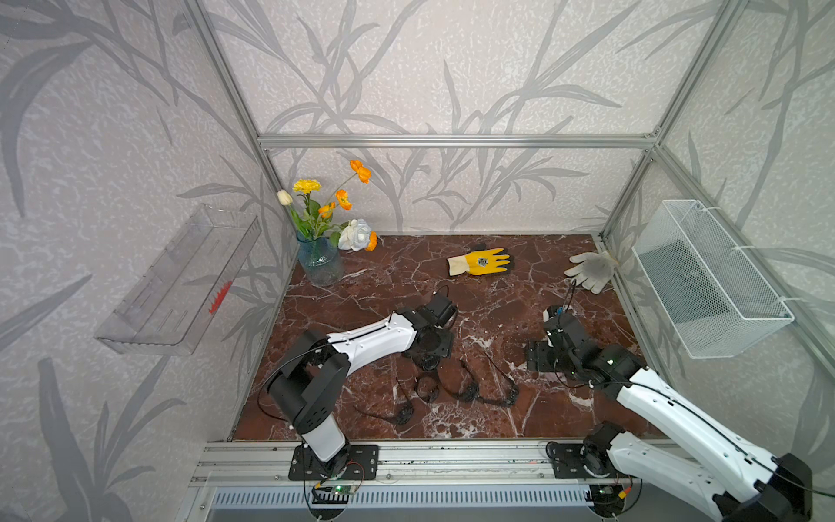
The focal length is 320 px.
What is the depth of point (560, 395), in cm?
85.4
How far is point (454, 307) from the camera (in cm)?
73.6
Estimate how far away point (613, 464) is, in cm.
63.0
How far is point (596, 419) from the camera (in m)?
0.814
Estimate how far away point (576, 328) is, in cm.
59.4
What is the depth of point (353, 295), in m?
1.057
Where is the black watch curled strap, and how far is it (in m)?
(428, 386), 0.868 m
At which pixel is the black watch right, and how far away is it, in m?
(511, 400), 0.803 m
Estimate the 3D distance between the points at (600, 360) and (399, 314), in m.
0.372
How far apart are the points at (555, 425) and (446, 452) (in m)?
0.282
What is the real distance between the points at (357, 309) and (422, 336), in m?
0.451
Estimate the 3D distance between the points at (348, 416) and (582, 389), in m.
0.623
